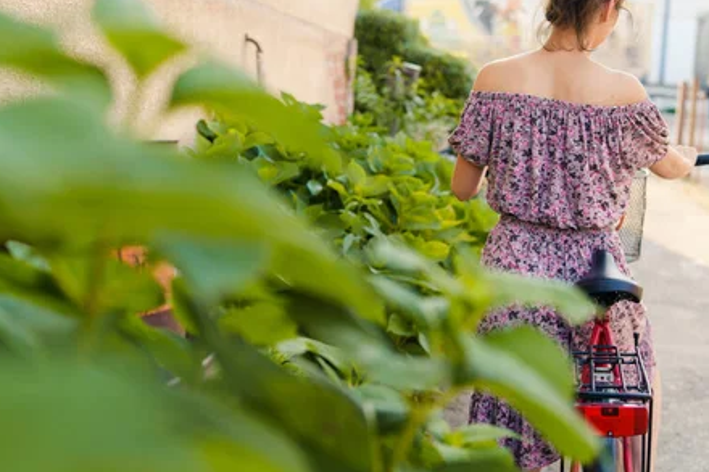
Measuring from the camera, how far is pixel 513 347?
547 mm

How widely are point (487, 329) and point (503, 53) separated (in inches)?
833

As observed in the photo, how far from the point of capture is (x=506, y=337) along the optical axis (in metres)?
0.55

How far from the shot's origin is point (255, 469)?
26cm

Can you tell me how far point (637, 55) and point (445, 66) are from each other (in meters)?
17.4

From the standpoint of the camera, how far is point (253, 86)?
1.38 ft

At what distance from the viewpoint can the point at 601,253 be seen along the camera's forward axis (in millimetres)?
2467

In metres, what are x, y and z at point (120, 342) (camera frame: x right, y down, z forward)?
(-0.13, 0.06, 0.56)

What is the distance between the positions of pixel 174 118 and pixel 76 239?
2.79 metres

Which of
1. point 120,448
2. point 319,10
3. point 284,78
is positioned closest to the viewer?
point 120,448

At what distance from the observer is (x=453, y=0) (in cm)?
2397

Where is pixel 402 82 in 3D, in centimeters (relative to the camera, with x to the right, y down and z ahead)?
(35, -114, 744)

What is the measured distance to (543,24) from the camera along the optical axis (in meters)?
2.89

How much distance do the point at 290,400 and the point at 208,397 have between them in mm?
42

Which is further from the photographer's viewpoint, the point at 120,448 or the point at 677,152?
the point at 677,152

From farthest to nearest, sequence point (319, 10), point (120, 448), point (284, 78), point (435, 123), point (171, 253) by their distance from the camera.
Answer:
1. point (435, 123)
2. point (319, 10)
3. point (284, 78)
4. point (171, 253)
5. point (120, 448)

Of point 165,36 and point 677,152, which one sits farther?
point 677,152

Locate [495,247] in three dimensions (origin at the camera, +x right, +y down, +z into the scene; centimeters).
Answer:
(40, 3, 280)

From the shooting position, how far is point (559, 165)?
2650 millimetres

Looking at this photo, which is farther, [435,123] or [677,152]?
[435,123]

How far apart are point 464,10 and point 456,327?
24178 millimetres

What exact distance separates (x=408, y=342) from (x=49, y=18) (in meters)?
1.06

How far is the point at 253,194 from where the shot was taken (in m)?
0.30
